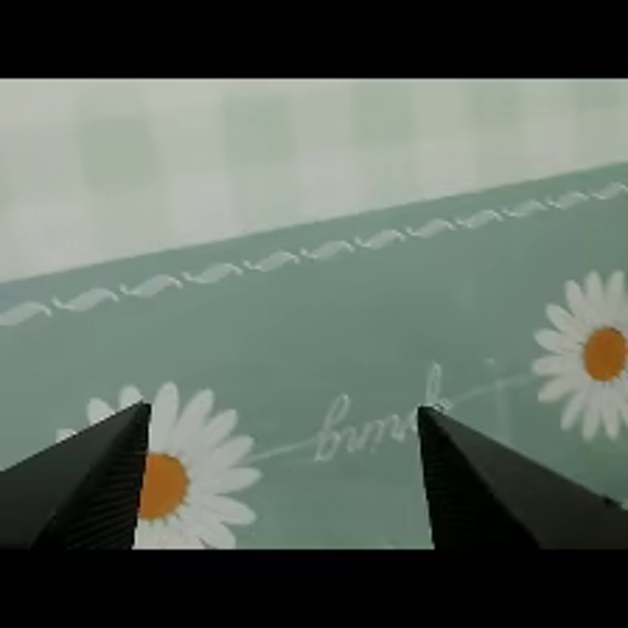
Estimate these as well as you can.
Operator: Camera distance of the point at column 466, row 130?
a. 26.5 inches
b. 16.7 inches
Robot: b. 16.7 inches
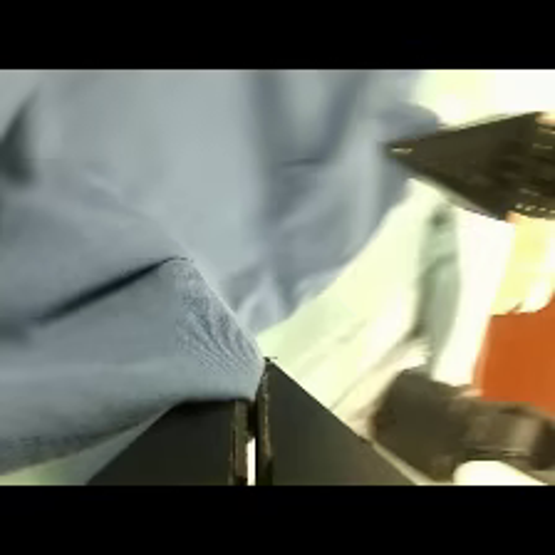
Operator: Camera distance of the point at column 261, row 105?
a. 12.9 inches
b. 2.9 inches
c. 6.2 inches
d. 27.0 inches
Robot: a. 12.9 inches
